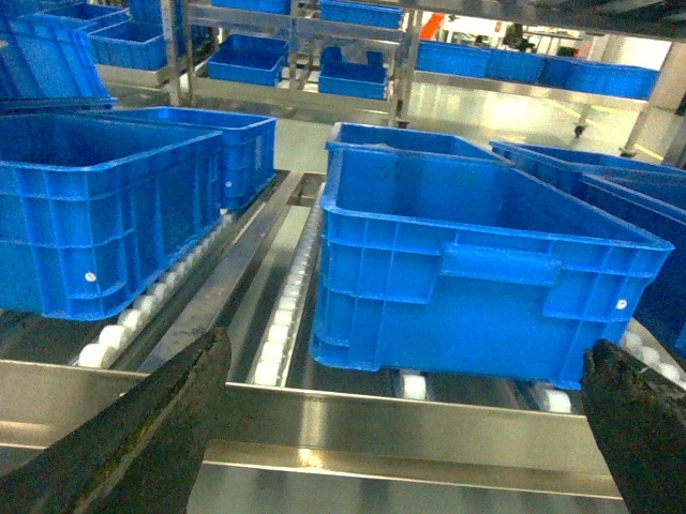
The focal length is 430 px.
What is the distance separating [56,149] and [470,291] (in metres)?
0.782

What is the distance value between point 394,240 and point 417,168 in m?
0.438

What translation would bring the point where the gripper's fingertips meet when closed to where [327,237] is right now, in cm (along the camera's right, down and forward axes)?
(-3.0, -4.7, 27.3)

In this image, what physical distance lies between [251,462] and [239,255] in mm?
334

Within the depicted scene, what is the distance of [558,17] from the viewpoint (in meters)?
1.006

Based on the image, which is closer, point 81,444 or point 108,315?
point 81,444

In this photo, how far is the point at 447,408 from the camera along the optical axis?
370mm

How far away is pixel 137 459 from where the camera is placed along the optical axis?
66 mm

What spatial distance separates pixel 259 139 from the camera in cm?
96.0

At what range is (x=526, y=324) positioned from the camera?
0.409 meters

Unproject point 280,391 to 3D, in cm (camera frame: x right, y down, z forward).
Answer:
(-6.2, 10.9, 37.2)

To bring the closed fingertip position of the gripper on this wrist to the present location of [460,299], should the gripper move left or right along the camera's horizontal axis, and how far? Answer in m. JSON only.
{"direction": "right", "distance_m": 0.091}

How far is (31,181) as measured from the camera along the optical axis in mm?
387

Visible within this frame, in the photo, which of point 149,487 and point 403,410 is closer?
point 149,487

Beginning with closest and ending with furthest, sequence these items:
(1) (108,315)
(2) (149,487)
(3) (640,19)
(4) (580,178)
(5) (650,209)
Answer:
1. (2) (149,487)
2. (1) (108,315)
3. (5) (650,209)
4. (4) (580,178)
5. (3) (640,19)

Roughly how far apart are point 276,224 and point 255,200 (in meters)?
0.137

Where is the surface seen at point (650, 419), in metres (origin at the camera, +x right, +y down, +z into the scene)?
(0.055, 0.029, 0.079)

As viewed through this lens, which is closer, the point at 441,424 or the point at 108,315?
the point at 441,424

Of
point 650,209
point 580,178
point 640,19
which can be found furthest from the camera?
point 640,19

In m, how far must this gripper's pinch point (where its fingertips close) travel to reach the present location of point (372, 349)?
0.325

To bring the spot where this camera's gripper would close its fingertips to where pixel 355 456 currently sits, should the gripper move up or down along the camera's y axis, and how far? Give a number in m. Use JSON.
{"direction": "down", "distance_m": 0.150}

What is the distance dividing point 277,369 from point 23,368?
220 millimetres

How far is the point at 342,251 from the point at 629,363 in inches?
11.81

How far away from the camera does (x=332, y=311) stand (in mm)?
405

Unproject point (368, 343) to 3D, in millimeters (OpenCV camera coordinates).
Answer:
(16, 76, 417)

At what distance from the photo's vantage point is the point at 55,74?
3.051ft

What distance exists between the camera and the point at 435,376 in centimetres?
46.3
